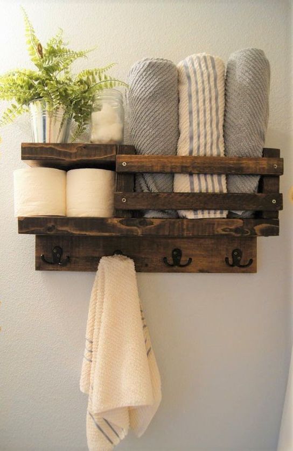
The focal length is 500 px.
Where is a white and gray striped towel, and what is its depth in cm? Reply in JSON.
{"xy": [201, 124], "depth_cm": 108.3}
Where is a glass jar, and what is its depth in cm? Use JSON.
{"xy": [107, 117], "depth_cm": 111.2}
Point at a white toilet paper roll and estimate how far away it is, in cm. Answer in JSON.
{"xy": [40, 192], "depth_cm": 107.7}
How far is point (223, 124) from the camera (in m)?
1.107
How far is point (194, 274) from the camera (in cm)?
124.1
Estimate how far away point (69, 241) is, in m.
1.208
